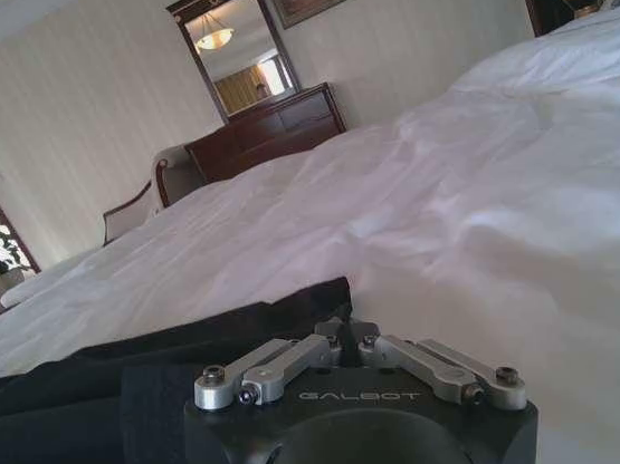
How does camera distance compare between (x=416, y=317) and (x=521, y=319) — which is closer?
(x=521, y=319)

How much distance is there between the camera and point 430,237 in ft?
1.300

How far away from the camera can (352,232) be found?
495mm

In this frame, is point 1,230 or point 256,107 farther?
point 1,230

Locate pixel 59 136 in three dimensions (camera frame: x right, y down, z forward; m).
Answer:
(-2.178, -0.834, 3.855)

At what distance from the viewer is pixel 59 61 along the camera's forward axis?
3.657 meters

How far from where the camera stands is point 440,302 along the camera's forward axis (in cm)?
29.4

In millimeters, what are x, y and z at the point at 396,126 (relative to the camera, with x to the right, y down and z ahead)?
(231, -282, 1162)

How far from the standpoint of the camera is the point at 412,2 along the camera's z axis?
323.8 cm

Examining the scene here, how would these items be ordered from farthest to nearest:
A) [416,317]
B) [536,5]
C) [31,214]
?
[31,214], [536,5], [416,317]

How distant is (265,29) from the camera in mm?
3382

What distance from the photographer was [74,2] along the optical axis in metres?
3.501

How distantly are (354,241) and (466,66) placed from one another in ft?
10.919

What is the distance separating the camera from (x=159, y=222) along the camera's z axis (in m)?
1.319

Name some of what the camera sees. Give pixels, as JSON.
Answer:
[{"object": "black cloth", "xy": [140, 361]}]

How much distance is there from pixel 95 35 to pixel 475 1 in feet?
9.802

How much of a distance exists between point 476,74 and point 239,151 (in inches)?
85.61

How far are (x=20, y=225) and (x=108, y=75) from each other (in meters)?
1.698
